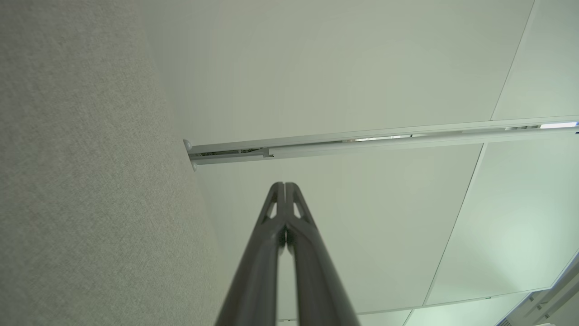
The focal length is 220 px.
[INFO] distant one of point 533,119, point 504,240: Point 504,240.
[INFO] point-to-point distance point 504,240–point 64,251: 146.0 cm.
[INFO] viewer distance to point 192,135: 69.6 cm.
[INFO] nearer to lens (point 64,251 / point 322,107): Point 64,251.
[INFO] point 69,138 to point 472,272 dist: 153.6 cm.
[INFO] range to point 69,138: 15.7 cm.
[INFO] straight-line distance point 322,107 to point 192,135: 41.6 cm.
